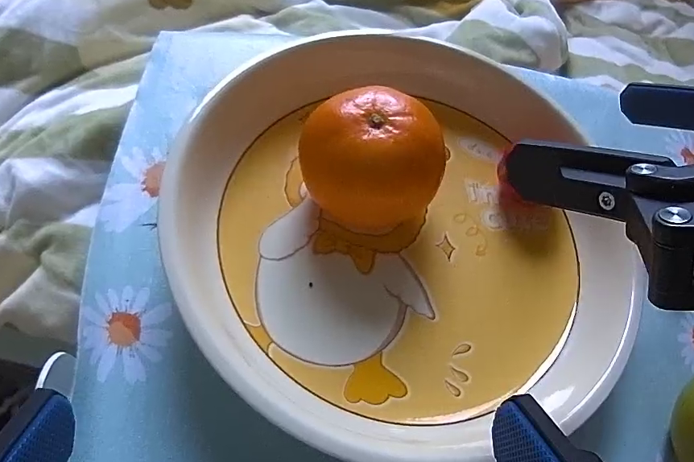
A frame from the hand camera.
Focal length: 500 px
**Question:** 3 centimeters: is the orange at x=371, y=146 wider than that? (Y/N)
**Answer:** Y

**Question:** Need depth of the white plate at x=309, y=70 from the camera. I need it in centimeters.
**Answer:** 22.6 centimeters

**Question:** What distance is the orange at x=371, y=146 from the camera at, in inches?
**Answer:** 6.8 inches

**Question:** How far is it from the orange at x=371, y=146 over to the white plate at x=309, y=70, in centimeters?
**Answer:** 7.5 centimeters

